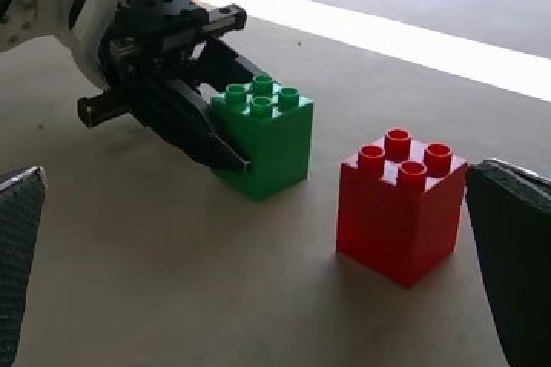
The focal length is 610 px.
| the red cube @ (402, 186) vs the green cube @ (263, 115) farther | green cube |
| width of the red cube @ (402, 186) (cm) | 4.1 |
